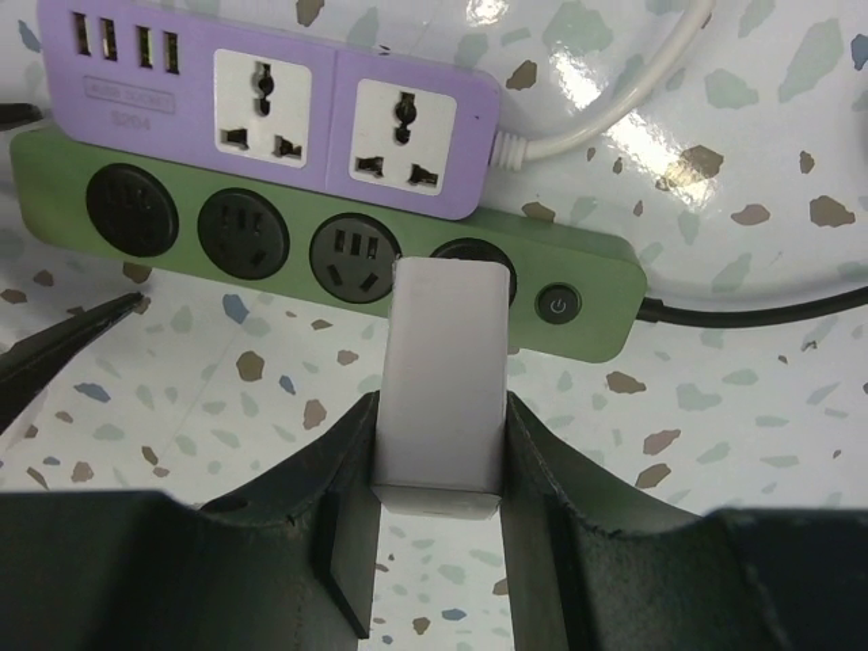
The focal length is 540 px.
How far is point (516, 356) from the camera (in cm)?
25.2
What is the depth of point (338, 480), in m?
0.083
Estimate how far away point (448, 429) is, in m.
0.122
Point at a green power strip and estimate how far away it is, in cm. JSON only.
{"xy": [56, 168], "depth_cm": 20.2}
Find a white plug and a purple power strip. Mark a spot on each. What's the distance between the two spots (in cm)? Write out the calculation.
White plug: at (438, 448), depth ≈ 12.0 cm
Purple power strip: at (152, 109), depth ≈ 18.6 cm
Difference across the image ≈ 14.6 cm
Depth difference = 18.6 − 12.0 = 6.6 cm
Total distance = √(difference across the image² + depth difference²) = √(14.6² + 6.6²) = 16.0 cm
